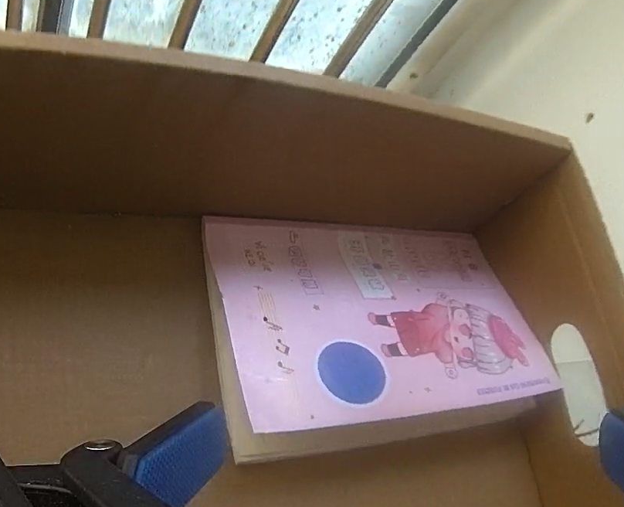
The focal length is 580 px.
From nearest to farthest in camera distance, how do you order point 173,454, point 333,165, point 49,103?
point 173,454 → point 49,103 → point 333,165

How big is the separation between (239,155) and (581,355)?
21.6cm

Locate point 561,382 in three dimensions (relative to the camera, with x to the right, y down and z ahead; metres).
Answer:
(0.143, 0.076, 0.305)

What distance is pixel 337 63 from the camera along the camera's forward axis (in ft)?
3.01

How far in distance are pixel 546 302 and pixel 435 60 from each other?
1.968ft

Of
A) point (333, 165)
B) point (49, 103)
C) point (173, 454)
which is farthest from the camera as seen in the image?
point (333, 165)

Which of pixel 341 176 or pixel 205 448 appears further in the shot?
pixel 341 176

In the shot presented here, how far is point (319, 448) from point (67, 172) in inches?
6.68

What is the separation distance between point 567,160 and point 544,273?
71 millimetres

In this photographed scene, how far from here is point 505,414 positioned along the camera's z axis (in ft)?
0.97

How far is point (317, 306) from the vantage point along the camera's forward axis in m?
0.28

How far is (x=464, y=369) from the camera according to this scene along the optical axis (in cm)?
28.8

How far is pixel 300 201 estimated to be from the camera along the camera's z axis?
12.12 inches

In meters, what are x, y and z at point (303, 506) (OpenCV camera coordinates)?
(-0.007, 0.119, 0.255)

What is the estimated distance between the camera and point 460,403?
27.1 cm

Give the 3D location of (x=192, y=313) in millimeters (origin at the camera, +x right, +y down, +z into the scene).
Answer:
(-60, 29, 279)

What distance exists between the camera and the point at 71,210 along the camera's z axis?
0.27 meters

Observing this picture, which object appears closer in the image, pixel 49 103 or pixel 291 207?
pixel 49 103

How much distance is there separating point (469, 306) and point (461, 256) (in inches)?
1.78

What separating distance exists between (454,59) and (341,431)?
0.69 meters

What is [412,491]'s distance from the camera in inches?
11.03

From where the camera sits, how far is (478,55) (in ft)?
2.47

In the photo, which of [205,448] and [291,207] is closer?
[205,448]
